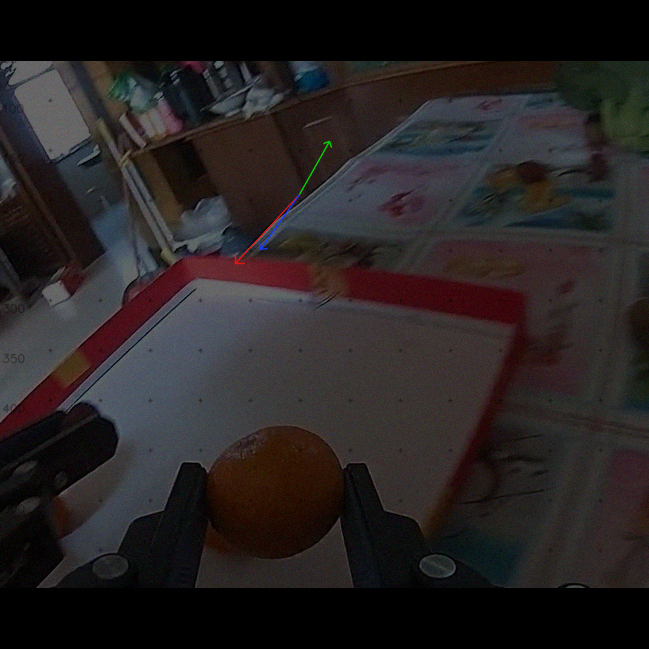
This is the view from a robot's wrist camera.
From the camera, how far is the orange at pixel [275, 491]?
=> 10.0 cm
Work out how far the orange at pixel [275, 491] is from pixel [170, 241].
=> 216.3 cm
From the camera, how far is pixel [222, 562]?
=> 17.1 cm
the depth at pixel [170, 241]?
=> 210.4 cm
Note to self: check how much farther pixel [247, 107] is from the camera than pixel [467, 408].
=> 123.0 cm
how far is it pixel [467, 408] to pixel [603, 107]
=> 34.1 cm
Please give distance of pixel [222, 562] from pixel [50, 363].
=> 246.8 cm
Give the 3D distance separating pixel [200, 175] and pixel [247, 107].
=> 75.7 cm
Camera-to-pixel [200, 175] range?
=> 211.5 cm
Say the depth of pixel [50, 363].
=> 220.7 cm
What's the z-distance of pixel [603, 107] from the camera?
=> 35.0 cm
